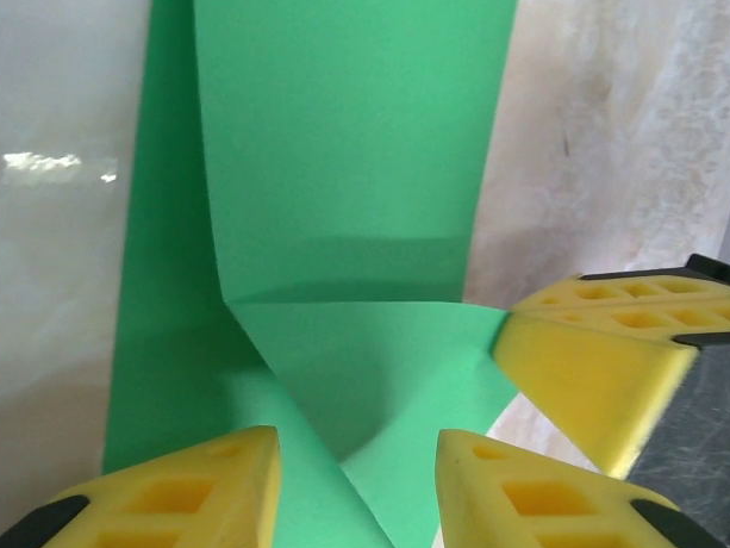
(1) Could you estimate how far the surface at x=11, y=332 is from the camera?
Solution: 2.6 in
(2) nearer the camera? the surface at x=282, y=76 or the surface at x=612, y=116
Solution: The surface at x=282, y=76
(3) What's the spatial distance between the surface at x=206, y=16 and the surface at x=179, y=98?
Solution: 0.5 in
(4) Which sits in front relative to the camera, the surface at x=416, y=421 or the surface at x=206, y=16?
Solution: The surface at x=206, y=16
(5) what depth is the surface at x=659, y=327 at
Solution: 3.7 in
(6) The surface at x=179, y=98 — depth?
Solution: 2.9 in
